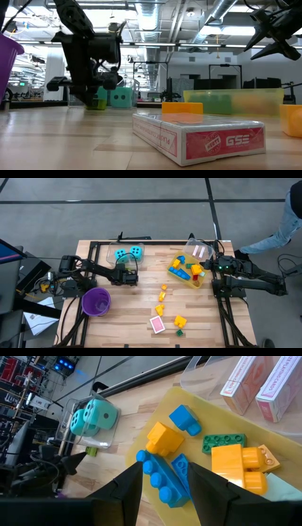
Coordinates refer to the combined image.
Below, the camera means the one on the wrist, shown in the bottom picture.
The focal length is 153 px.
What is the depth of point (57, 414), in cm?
422.6
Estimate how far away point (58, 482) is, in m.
0.681
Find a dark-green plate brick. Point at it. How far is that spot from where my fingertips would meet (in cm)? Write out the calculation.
Where the fingertips would meet: pixel (166, 467), depth ≈ 10.9 cm
Dark-green plate brick: pixel (222, 442), depth ≈ 24.4 cm
Ahead = object depth − fingertip depth = 24.4 − 10.9 = 13.5 cm
Right of the fingertips ≈ 10.4 cm
Down from the fingertips ≈ -1.8 cm
Distance = √(ahead² + right² + down²) = √(13.5² + 10.4² + (-1.8)²) = 17.1 cm
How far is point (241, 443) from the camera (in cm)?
22.5
